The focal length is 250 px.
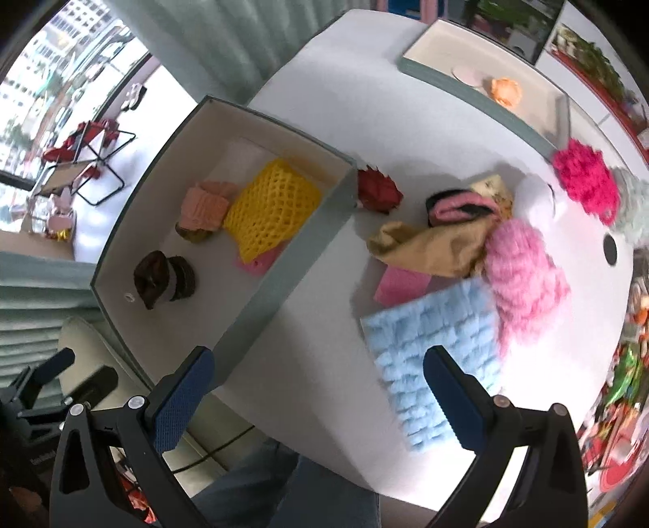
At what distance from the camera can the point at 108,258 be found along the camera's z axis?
230 millimetres

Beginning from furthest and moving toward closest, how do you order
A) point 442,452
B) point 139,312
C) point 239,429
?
point 239,429 > point 139,312 > point 442,452

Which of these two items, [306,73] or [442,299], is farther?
[306,73]

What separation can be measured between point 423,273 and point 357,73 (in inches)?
12.29

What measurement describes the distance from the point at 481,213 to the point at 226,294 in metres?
0.29

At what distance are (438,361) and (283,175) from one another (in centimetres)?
21.6

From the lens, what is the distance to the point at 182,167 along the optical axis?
253 mm

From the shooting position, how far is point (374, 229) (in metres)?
0.26

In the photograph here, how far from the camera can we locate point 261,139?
0.849ft

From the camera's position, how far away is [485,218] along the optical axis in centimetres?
18.3

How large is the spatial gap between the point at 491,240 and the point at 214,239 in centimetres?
30.3

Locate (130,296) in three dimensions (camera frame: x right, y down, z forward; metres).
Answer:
(-0.266, 0.027, 0.280)

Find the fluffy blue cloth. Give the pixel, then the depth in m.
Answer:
[400, 360], 0.226 m

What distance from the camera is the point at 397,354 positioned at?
226 millimetres

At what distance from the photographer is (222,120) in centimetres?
24.7

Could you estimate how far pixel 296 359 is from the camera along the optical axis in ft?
0.88

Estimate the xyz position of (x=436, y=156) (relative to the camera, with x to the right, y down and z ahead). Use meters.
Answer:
(0.144, -0.146, 0.255)

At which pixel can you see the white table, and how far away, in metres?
[325, 325], 0.265 metres

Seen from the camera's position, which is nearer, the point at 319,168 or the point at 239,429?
the point at 319,168
